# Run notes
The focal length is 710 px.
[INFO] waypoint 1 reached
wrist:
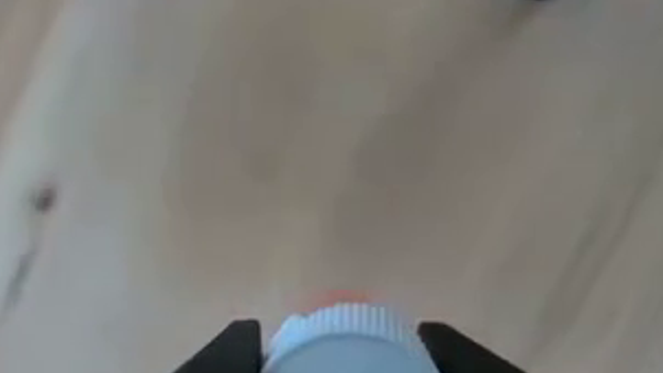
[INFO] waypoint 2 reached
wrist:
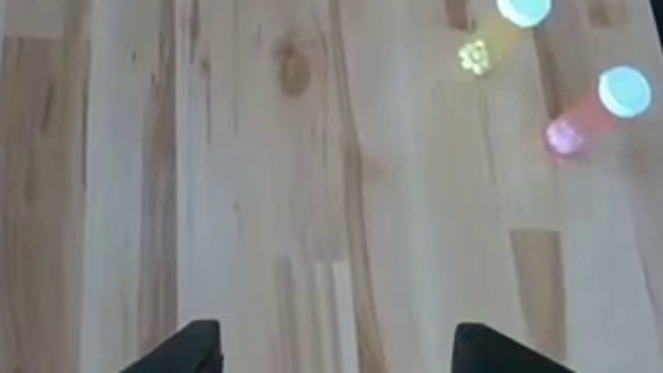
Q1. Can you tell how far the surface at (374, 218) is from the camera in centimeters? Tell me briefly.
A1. I'd say 38 cm.

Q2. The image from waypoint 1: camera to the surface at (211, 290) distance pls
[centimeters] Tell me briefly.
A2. The camera is 19 cm from the surface at (211, 290).

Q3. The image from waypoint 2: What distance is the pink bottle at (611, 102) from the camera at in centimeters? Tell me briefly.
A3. It's roughly 38 cm from the lens.

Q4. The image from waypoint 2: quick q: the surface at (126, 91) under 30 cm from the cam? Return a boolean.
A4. False

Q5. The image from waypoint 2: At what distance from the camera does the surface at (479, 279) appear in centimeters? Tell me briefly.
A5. 39 cm, roughly.

